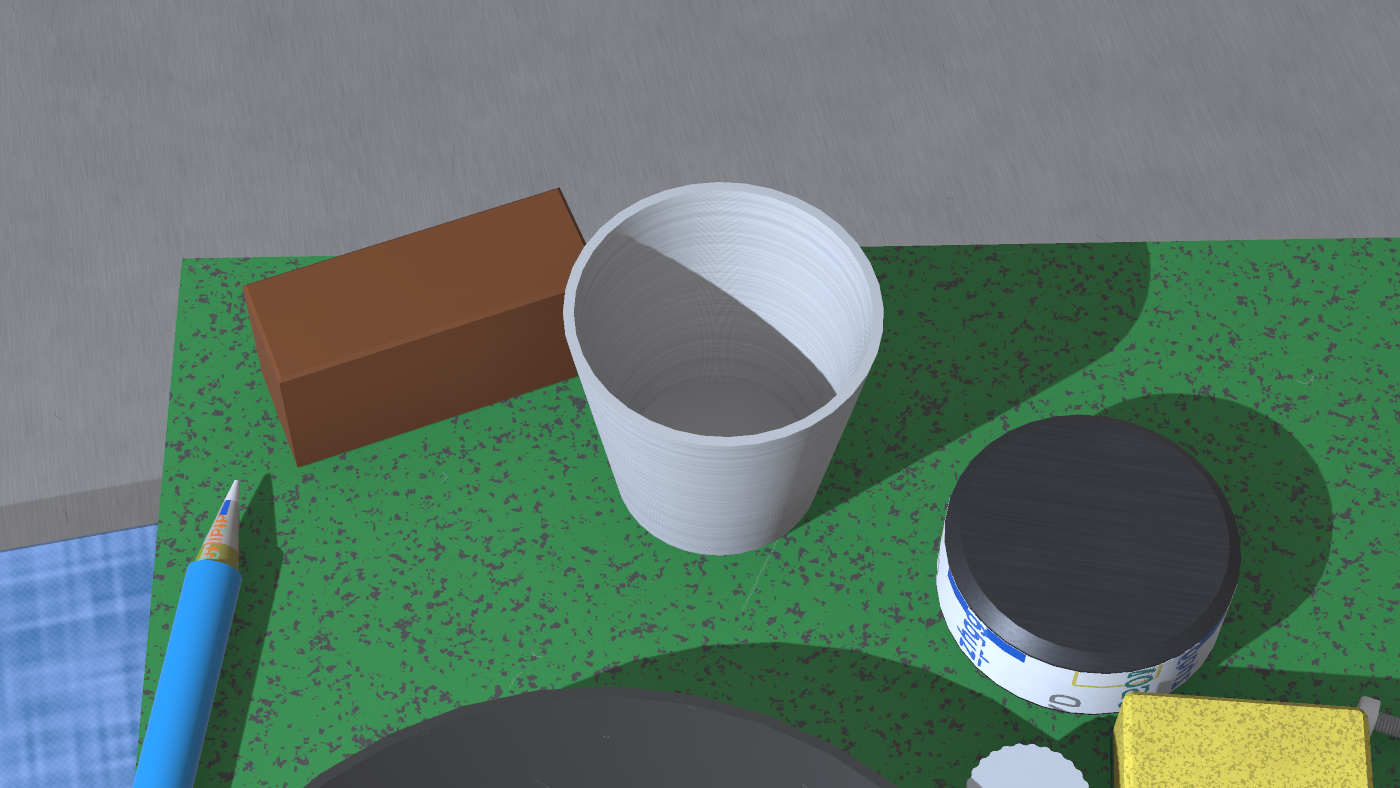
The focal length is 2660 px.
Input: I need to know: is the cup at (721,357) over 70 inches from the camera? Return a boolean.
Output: false
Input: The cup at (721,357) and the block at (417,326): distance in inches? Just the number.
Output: 3.8
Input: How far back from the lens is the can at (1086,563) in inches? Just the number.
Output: 29.7
